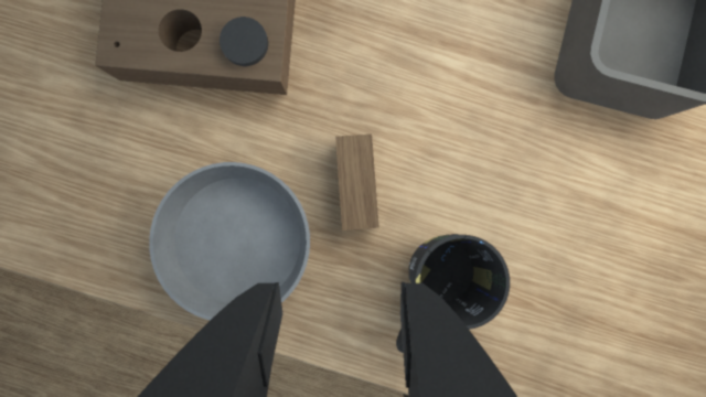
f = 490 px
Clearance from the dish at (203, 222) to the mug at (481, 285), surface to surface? 0.088 meters
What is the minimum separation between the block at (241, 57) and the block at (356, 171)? 0.065 meters
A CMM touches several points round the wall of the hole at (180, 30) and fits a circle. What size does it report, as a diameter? 0.037 meters
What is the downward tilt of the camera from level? 87 deg
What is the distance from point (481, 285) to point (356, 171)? 0.150 meters
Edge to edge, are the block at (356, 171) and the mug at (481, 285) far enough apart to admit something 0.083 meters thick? nope
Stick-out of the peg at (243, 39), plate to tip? 0.009 meters
